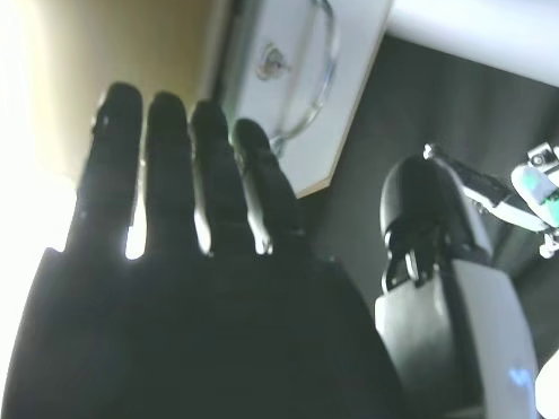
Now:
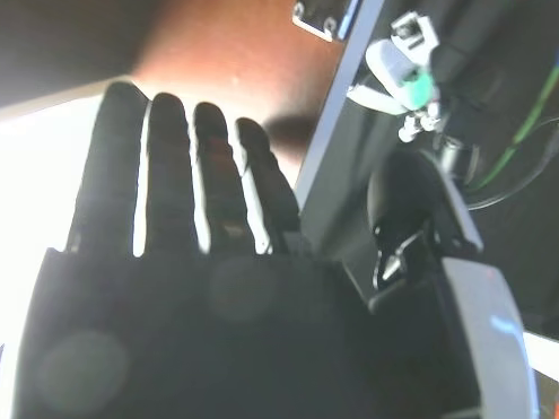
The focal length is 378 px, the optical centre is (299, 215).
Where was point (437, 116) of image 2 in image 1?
out of view
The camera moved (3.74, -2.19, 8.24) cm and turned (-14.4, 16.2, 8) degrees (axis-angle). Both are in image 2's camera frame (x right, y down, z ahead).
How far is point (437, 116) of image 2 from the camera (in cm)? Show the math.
Same point in image 1: out of view, so can't triangulate
Depth ≈ 47.9 cm
